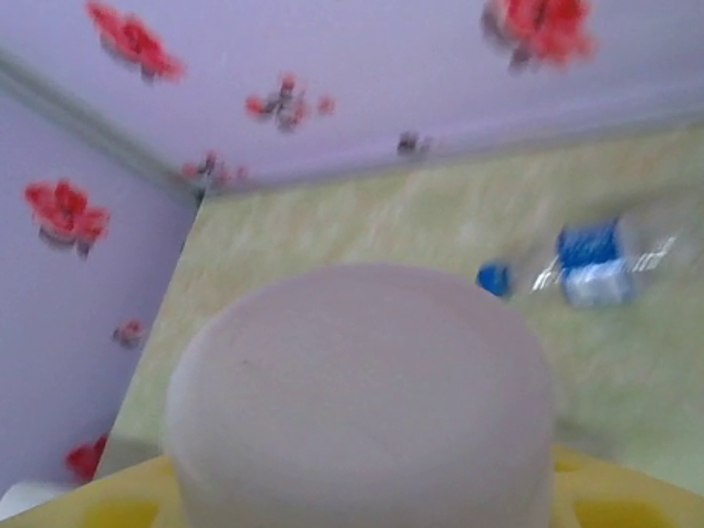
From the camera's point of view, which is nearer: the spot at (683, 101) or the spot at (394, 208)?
the spot at (683, 101)
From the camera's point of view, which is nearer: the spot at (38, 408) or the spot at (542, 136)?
the spot at (542, 136)
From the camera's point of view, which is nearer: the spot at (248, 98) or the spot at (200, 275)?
the spot at (248, 98)
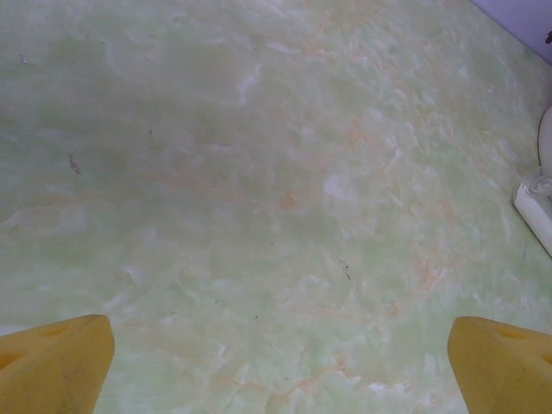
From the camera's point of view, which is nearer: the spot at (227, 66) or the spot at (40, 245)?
the spot at (40, 245)
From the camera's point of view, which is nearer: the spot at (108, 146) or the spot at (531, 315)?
the spot at (108, 146)
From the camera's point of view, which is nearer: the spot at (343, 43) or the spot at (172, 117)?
the spot at (172, 117)
